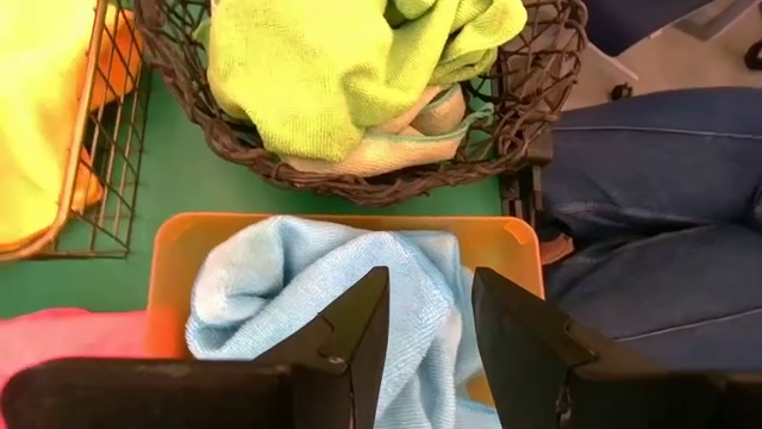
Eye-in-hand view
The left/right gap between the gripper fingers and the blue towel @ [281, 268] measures 7 cm to the left.
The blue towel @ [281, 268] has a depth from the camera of 22 cm.
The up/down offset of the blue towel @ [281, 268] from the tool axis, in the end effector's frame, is 5 cm down.
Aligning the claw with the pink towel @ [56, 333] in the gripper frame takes 22 cm to the left and 10 cm down.
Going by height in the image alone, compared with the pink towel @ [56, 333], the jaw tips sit higher.
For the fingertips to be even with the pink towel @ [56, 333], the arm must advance 11 cm.
